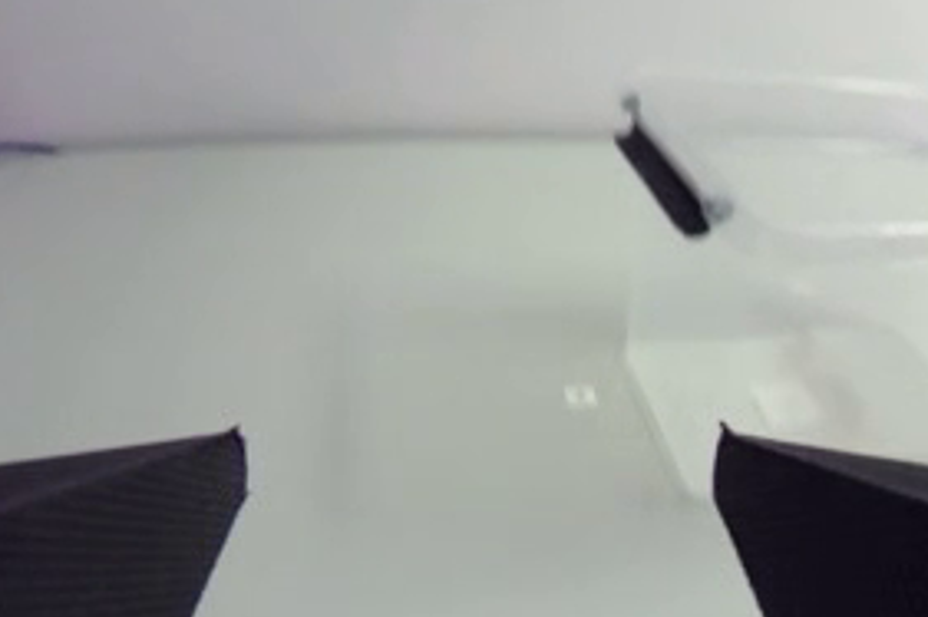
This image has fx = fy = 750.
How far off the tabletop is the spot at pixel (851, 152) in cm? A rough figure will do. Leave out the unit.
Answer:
14
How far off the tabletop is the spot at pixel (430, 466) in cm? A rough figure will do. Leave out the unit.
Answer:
0
